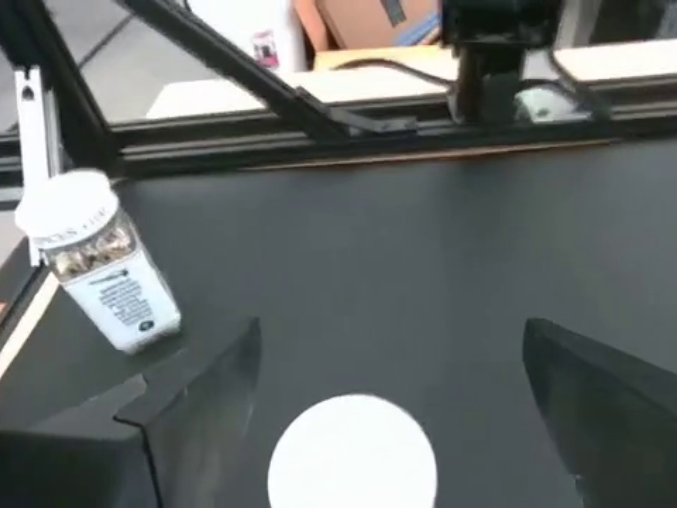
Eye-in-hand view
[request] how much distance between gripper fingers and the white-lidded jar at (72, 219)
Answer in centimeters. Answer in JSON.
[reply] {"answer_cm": 18.9}
